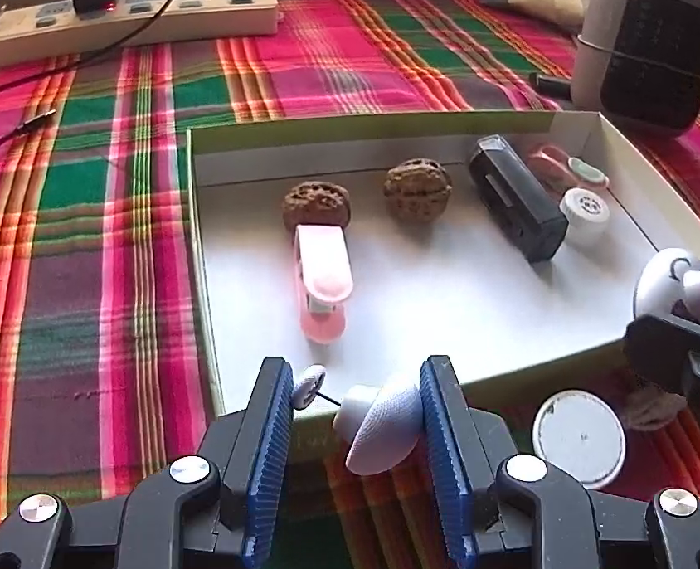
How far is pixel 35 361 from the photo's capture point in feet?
0.563

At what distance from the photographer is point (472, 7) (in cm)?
49.2

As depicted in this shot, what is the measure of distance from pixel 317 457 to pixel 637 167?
234 mm

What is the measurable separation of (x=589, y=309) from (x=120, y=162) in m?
0.250

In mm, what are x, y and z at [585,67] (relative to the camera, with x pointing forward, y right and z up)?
(315, 170, 153)

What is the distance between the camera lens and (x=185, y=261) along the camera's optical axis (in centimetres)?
21.3

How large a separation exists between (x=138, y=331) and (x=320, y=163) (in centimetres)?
12.2

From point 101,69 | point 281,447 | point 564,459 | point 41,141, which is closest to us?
point 281,447

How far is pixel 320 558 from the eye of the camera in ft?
0.472

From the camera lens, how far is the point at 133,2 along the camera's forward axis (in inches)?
13.79

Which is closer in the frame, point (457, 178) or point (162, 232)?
point (162, 232)

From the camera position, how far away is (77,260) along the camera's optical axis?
0.206 metres

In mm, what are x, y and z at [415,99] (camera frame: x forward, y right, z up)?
(325, 44, 123)

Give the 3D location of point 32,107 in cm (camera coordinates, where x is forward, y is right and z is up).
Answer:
(28.0, -21.4, 11.4)

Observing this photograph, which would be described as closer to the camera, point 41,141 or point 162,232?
point 162,232

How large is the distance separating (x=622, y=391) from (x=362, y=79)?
25.6 cm

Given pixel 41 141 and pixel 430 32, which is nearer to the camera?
pixel 41 141

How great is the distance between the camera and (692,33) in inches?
10.64

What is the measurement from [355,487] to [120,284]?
0.127 m

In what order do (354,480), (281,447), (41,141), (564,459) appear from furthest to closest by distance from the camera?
(41,141), (354,480), (564,459), (281,447)

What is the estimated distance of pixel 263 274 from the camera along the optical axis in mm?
211

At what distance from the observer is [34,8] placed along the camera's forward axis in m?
0.342

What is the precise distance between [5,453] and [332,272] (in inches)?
5.52
